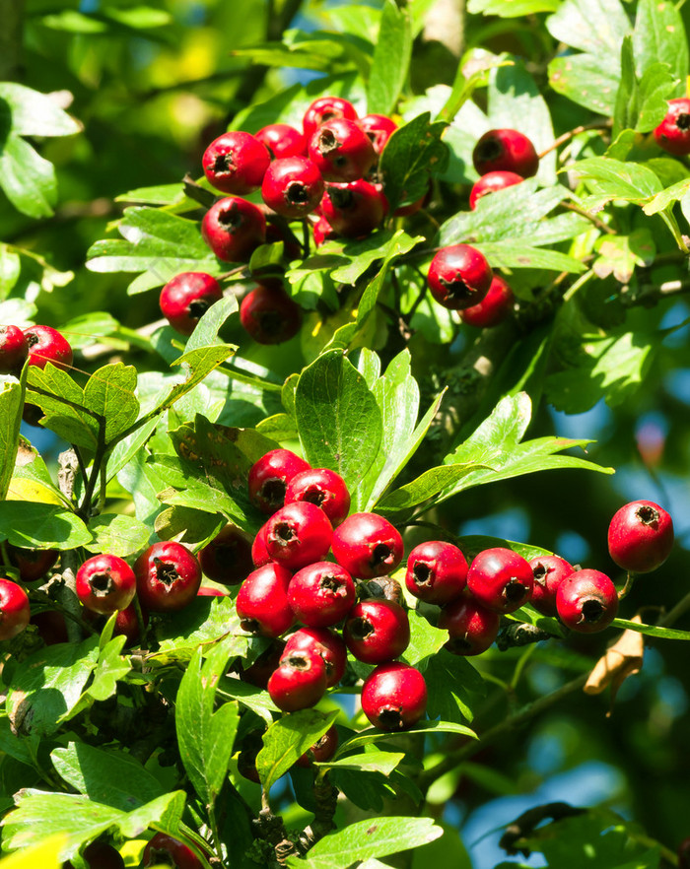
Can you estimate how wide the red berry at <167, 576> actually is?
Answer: 1.1 cm
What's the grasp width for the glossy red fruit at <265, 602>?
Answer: 0.8 cm
